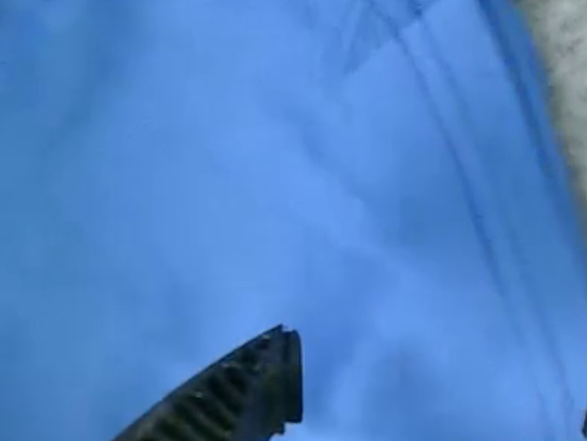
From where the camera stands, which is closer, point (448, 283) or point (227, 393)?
point (227, 393)

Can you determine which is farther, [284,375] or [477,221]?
[477,221]

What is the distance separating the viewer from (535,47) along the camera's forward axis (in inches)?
5.84

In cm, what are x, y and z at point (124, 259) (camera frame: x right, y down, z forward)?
(-4.4, 1.0, 18.0)

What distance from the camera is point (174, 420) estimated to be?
0.104 metres

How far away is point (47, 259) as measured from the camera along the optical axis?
0.185 meters

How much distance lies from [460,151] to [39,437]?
14.1 centimetres

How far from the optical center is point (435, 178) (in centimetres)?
15.7

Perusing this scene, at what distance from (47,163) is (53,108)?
0.047 ft

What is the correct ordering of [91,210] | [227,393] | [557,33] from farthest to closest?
[91,210]
[557,33]
[227,393]

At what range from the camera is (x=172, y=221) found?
0.175 metres

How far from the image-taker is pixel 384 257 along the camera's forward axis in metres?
0.165

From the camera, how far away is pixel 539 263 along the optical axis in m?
0.155

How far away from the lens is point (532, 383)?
16.2 cm

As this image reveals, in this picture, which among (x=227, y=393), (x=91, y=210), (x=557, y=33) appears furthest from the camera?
(x=91, y=210)

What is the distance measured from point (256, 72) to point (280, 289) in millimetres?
53

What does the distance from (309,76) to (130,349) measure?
8.7 centimetres

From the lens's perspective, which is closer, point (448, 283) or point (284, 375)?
point (284, 375)

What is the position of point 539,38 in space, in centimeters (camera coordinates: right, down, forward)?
(5.4, -4.0, 14.8)

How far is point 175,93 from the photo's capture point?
0.550 feet

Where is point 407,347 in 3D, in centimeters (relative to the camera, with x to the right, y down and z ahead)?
(2.9, 3.2, 16.8)

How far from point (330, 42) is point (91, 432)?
12.4 cm

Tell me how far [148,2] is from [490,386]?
12.3 cm
